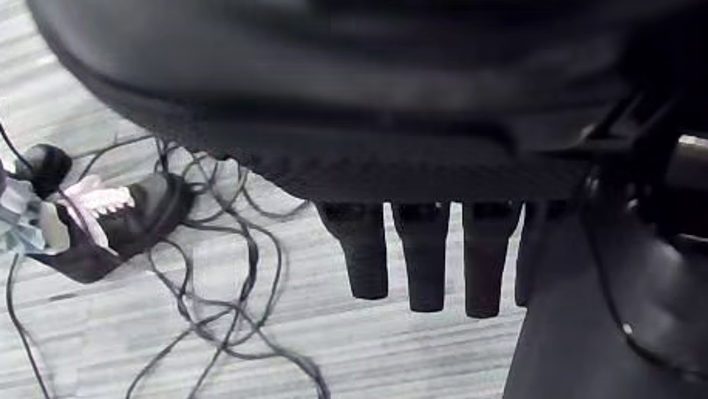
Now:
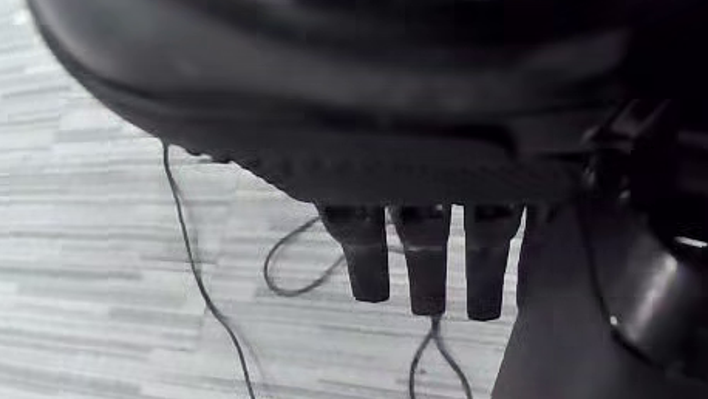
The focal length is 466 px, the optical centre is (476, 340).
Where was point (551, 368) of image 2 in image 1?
on the gripper
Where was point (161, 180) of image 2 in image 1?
[9, 326]
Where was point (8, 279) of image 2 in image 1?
out of view
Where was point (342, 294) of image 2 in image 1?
[209, 396]
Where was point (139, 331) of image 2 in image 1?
out of view
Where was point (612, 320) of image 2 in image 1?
on the gripper
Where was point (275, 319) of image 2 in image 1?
out of view
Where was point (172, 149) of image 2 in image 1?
[21, 293]
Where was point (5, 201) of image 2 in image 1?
out of view
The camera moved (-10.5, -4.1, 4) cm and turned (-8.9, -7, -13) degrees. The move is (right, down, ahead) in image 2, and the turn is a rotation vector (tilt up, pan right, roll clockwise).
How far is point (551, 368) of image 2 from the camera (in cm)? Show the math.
Match in image 1: it moves with the camera, so can't triangulate
Depth by eye ≈ 7.2 cm
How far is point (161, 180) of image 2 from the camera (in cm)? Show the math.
Match in image 1: (9, 326)
Lens distortion: small
With the camera's turn undone = (9, 326) rotated by (8.9, 7, 13) degrees = (120, 167)
Disparity in x = 120 - 161 = -41 px
Pixels from centre = 120 - 476 = -356 px
Depth = (focal length × move right - pixels from centre × move ahead) / disparity = (466 × (-10.5) - (-356) × 4) / (-41) = (-4893 - (-1424)) / (-41) = -3469 / (-41) = 84.6 cm
